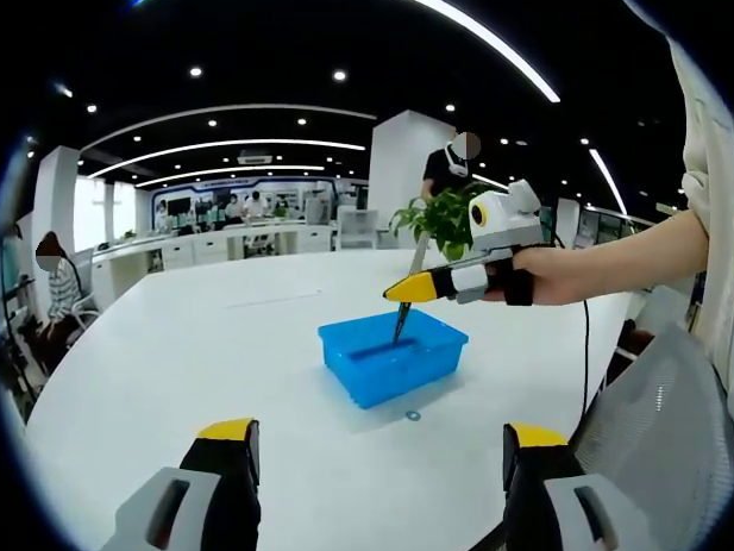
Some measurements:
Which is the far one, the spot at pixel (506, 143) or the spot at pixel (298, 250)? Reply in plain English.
Of the two, the spot at pixel (506, 143) and the spot at pixel (298, 250), the farther is the spot at pixel (506, 143).
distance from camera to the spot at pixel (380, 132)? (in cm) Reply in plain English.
Relative to the camera, the spot at pixel (380, 132) sits at a depth of 372 cm.
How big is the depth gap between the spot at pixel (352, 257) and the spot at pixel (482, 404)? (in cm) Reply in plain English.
Seen from the camera, the spot at pixel (352, 257) lies further off than the spot at pixel (482, 404) by about 87 cm.
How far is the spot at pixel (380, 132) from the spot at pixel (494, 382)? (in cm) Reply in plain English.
From the spot at pixel (380, 132) to the spot at pixel (494, 382) it is 428 cm.
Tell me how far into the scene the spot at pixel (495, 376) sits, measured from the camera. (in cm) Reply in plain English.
Looking through the camera, the spot at pixel (495, 376) is about 30 cm away.
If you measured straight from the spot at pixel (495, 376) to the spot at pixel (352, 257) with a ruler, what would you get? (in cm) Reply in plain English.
Measured in 3D, the distance from the spot at pixel (495, 376) to the spot at pixel (352, 257) is 88 cm.
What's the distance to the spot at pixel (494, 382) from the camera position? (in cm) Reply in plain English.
From the lens, the spot at pixel (494, 382) is about 28 cm away.
